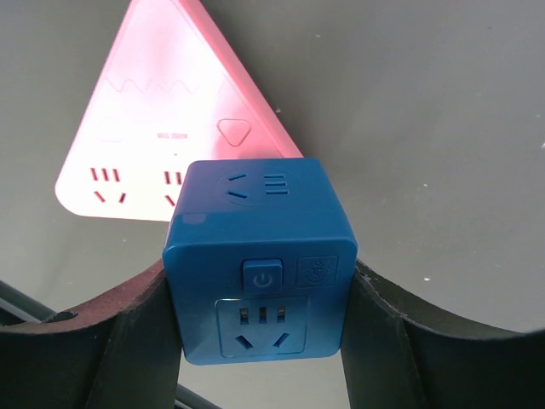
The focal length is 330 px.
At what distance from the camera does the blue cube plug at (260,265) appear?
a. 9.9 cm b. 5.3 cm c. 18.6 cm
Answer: a. 9.9 cm
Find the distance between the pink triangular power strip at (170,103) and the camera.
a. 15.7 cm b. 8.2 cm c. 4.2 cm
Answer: a. 15.7 cm
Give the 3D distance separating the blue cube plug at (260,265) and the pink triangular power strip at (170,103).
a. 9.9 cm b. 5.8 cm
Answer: a. 9.9 cm
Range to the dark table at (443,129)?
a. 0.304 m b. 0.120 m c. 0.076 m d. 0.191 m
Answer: d. 0.191 m
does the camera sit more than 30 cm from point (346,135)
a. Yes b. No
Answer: b. No
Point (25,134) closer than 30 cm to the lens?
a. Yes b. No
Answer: a. Yes
